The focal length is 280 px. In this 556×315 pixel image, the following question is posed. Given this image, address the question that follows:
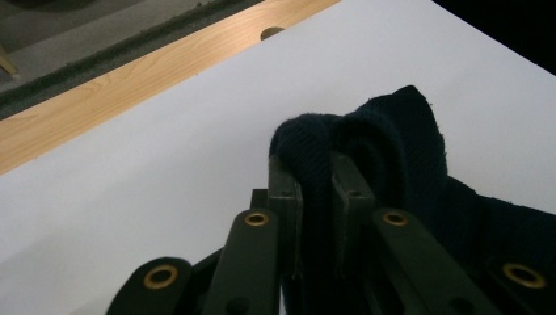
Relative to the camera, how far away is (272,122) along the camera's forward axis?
1.116 feet

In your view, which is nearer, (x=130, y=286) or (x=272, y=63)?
(x=130, y=286)

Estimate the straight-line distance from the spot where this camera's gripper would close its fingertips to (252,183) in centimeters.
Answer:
19.3

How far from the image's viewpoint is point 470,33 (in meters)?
0.440

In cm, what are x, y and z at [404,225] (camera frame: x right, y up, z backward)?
(3.1, -1.7, -6.9)

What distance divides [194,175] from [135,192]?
0.200 ft

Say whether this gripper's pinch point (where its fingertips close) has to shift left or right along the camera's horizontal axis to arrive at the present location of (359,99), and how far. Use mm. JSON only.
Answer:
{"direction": "right", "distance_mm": 96}

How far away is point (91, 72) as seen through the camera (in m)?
1.151

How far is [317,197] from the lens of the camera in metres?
0.089

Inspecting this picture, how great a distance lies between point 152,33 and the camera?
4.188ft

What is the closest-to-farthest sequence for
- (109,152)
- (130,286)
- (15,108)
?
(130,286), (109,152), (15,108)

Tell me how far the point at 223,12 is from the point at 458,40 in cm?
120.9

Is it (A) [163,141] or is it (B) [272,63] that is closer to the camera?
(A) [163,141]

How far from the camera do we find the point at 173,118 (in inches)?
13.22

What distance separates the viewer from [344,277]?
0.084 metres

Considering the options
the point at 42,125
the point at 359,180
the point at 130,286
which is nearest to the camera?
the point at 130,286

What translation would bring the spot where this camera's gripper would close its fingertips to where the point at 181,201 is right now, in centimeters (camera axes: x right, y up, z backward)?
(-10.8, -3.9, -17.5)

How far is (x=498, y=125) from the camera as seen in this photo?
355 mm

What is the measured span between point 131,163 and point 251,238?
284mm

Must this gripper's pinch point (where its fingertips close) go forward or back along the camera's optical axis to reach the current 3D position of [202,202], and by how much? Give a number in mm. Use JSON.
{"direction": "forward", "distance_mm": 176}

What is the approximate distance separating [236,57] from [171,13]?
1.189m

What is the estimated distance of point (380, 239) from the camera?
2.61 inches

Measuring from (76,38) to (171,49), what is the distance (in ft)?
3.764

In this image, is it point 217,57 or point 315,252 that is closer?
point 315,252

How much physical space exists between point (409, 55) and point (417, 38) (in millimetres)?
43

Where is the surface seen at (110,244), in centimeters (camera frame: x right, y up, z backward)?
(-15.6, -8.2, -26.4)

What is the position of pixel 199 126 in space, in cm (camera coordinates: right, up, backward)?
(-9.0, 3.5, -33.2)
